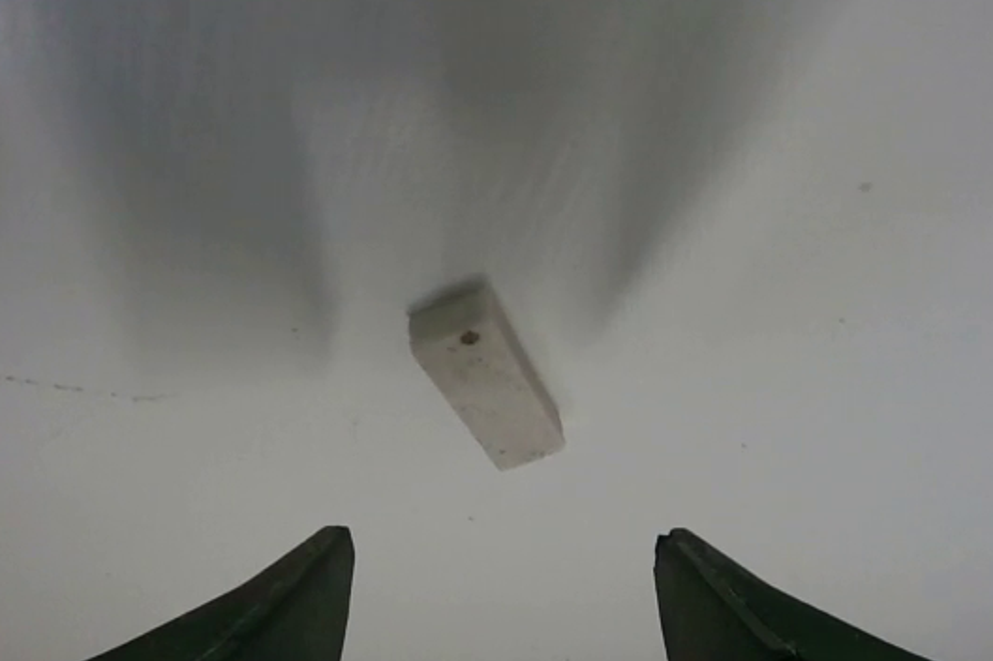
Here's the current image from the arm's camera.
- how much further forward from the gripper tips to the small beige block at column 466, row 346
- About 4 cm along the axis.
